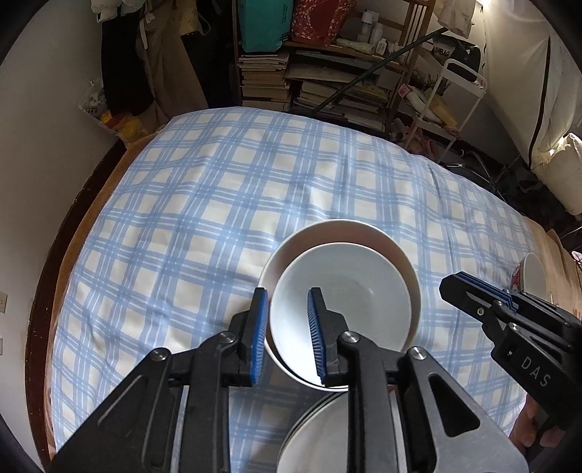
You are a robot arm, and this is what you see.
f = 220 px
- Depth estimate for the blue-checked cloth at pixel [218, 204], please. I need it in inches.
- I'd estimate 10.0in.
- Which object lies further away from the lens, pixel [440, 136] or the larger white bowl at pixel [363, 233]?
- It's pixel [440, 136].
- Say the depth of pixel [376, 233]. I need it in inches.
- Depth: 6.8in.
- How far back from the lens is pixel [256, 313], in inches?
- The camera is 3.8in from pixel [256, 313].
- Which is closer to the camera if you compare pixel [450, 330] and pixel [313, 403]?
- It's pixel [313, 403].
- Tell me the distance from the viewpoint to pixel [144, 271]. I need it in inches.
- Estimated at 8.4in.
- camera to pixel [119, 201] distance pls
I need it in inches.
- Looks like 10.6in.
